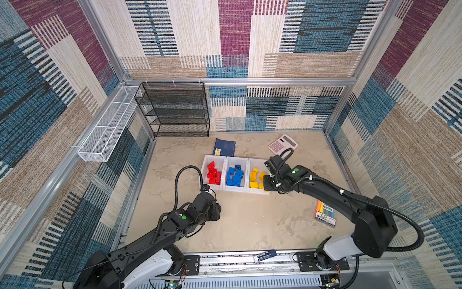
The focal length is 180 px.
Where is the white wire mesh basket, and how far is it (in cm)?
(119, 111), 85.2 cm
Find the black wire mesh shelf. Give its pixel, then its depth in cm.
(170, 109), 111.8 cm
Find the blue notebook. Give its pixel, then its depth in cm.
(221, 147), 113.7 cm
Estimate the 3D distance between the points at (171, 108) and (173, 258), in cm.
81.5
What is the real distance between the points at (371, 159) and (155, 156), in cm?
116.6
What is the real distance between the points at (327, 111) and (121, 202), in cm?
128.2
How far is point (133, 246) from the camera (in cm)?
47.2
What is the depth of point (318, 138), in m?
1.199
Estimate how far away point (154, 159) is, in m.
1.103
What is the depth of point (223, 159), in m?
0.991
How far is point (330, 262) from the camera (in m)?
0.651
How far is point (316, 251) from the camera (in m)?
0.695
